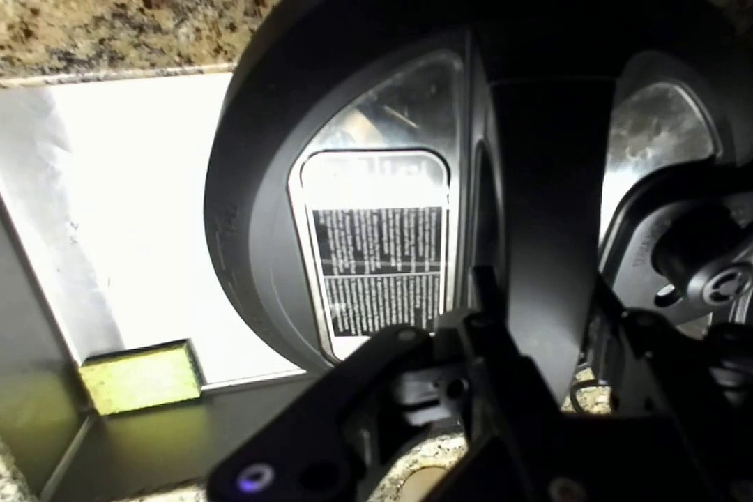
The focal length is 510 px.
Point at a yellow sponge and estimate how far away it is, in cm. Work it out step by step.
Pixel: (145, 377)
Opposite edges: (135, 349), (146, 407)
Size in pixels = √((146 − 135)² + (407 − 349)²) = 59 px
True size ≈ 7.5 cm
Distance = focal length × true size ÷ size in pixels = 510 × 7.5 ÷ 59 = 64.8 cm
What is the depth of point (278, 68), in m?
0.14
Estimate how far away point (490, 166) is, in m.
0.14
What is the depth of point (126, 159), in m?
0.53
